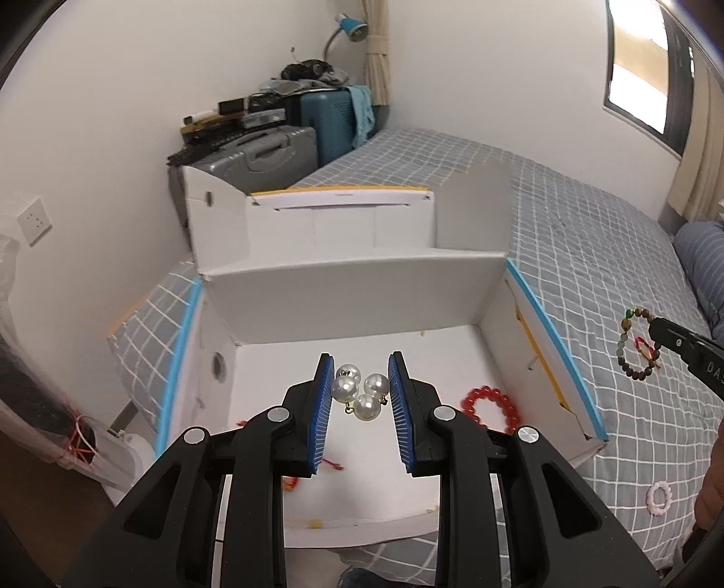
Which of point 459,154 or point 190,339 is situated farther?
point 459,154

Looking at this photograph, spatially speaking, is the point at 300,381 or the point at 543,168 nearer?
the point at 300,381

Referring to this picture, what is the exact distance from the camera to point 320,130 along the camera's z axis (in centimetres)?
83.6

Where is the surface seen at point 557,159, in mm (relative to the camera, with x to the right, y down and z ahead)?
(862, -600, 876)

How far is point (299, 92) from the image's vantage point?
2.493ft

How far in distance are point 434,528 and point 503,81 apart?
137.5 centimetres

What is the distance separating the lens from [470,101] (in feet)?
3.011

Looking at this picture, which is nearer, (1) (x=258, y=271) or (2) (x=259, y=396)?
(1) (x=258, y=271)

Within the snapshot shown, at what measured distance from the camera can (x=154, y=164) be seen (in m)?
0.577

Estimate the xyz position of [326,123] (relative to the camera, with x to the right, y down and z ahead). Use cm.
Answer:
(-11.4, -60.4, 82.7)

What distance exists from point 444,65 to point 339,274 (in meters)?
1.200

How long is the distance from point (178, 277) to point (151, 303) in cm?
7.0

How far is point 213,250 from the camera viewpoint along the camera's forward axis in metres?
0.281

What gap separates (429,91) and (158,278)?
4.318ft

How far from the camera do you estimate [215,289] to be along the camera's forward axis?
0.851 ft

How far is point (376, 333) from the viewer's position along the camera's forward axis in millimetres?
349

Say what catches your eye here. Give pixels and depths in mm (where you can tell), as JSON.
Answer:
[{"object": "small pink ring bracelet", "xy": [659, 498]}, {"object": "open white cardboard box", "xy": [362, 290], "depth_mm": 293}, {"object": "red bead bracelet", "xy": [491, 405]}]

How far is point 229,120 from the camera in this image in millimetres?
658
